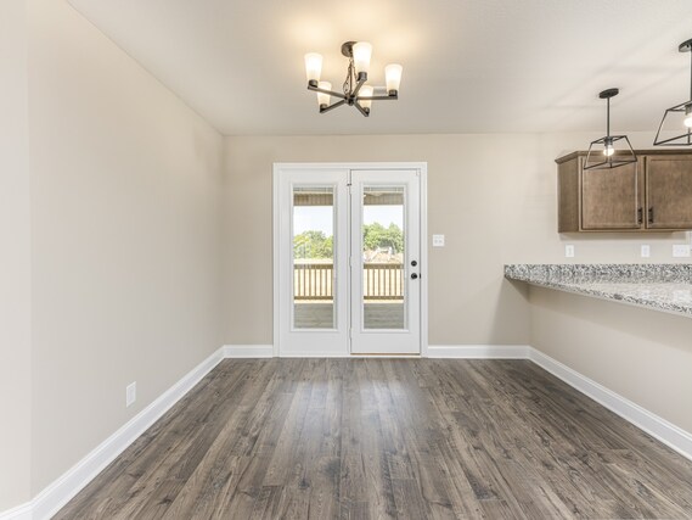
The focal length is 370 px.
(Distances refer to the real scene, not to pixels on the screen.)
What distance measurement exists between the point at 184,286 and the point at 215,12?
6.73ft

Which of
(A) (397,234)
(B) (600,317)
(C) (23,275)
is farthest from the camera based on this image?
(A) (397,234)

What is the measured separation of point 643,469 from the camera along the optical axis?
1964 millimetres

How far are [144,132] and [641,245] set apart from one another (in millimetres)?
4700

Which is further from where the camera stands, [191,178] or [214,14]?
[191,178]

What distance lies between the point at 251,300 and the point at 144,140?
1995mm

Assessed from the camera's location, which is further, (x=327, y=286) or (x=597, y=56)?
(x=327, y=286)

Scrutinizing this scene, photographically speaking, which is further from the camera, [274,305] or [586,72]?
[274,305]

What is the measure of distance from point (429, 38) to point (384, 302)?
2.59m

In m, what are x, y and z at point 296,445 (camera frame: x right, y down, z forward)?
(-0.31, 1.13, 2.25)

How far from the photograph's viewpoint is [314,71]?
203 centimetres

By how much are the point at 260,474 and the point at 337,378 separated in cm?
148

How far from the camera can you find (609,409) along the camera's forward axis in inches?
105

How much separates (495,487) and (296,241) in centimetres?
288

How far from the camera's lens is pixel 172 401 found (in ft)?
9.35

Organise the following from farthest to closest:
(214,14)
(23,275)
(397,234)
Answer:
(397,234) → (214,14) → (23,275)

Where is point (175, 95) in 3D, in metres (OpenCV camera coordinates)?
(-1.34, -1.30, 2.92)

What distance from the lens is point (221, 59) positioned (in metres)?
2.37

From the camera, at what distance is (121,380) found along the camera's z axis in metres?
2.26

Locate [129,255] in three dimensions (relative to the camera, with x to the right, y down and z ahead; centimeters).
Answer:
(-138, -3, 236)

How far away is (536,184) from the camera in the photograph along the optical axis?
390 cm

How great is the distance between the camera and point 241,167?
13.1 feet

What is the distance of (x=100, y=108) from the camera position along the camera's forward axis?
2.06m
